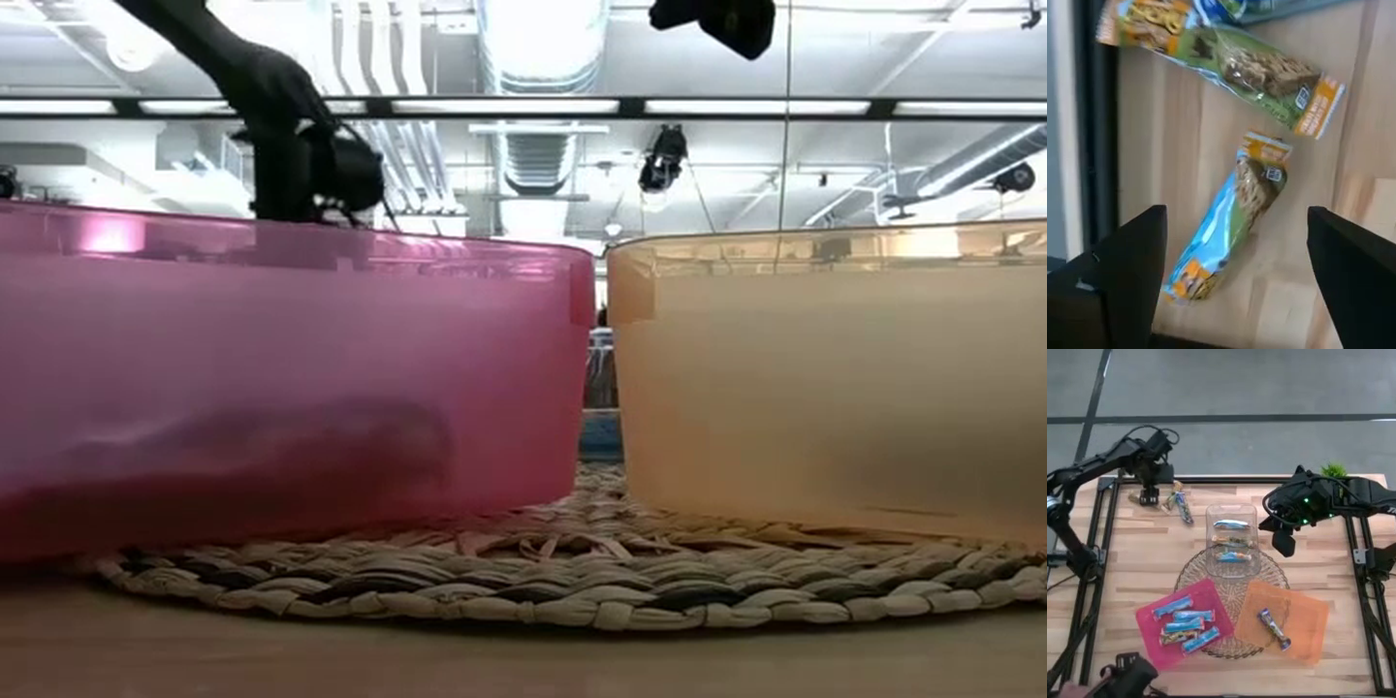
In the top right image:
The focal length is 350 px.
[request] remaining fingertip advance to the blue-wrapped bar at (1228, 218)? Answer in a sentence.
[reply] Looking down the gripper's axis, the fingertips are behind the blue-wrapped bar at (1228, 218) by 7.9 cm.
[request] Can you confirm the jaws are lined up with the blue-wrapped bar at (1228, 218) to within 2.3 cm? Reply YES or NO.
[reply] NO
